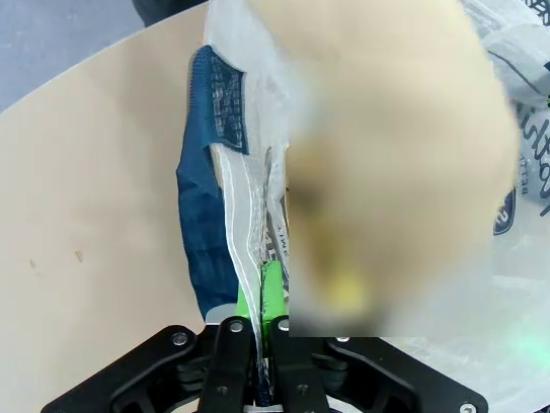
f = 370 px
please estimate depth for point (103, 210)
Measure in mm. The camera is 351 millimetres from point (103, 210).
Is the separation between point (18, 32) and the camera under 1800 millimetres? yes
Compute the depth of point (61, 13) in camera coordinates. Measure in mm. Looks like 1157 millimetres.
distance camera point (130, 238)
Measure in mm. Approximately 357 millimetres.
So how far away from us is point (33, 258) in this picture in mm? Around 332 millimetres.
